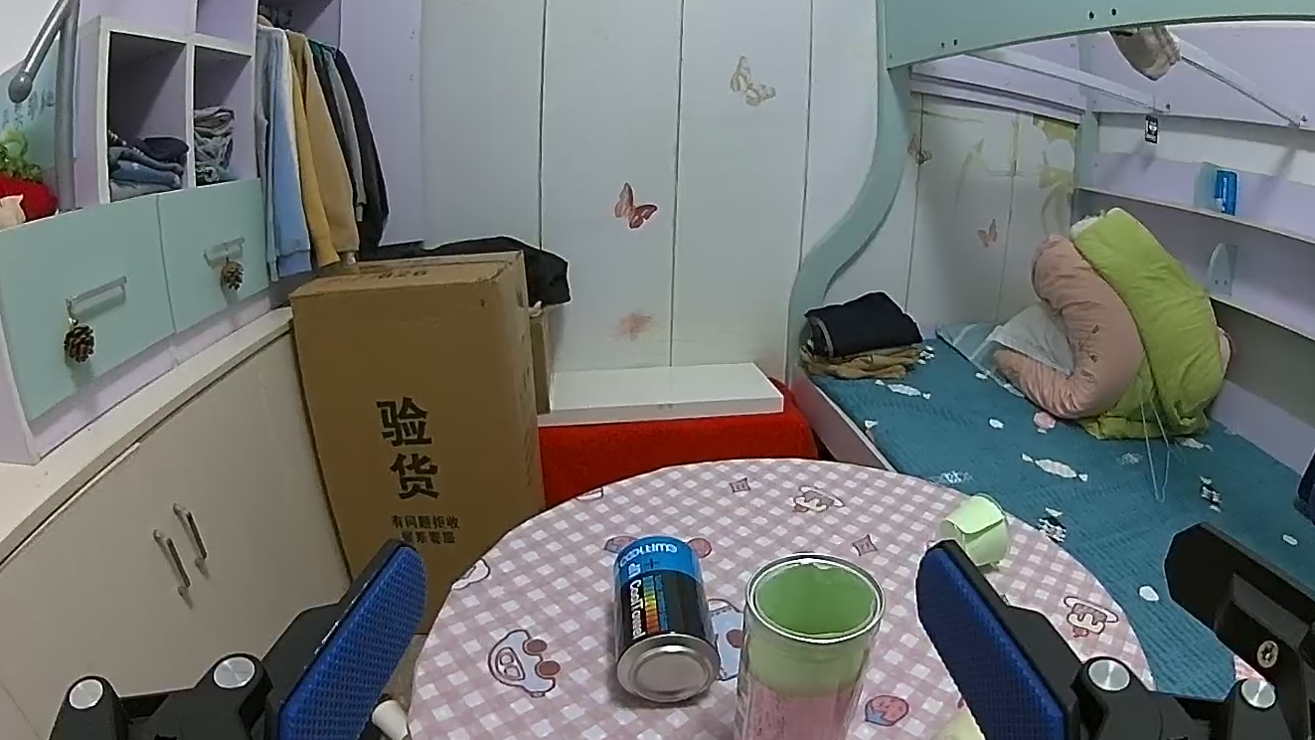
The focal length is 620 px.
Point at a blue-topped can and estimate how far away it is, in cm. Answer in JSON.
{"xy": [664, 619], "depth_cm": 35.9}
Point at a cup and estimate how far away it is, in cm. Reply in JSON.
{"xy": [813, 614], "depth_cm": 30.4}
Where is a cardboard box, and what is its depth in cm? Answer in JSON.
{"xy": [415, 362], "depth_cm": 109.2}
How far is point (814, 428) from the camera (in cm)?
178.2
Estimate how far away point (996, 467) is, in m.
1.216
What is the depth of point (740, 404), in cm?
167.4
